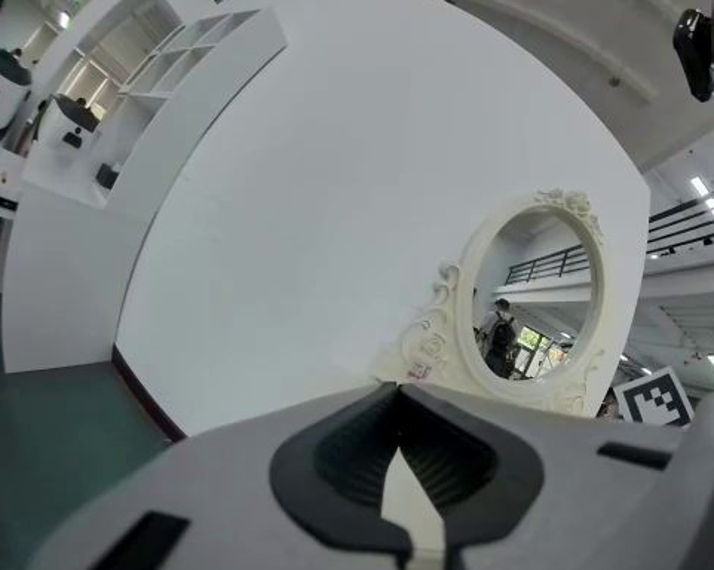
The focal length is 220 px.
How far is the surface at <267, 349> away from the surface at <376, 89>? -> ~100 centimetres
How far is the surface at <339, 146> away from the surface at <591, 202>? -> ~93 centimetres
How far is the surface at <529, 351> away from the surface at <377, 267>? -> ~53 centimetres
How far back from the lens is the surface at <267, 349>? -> ~67 centimetres
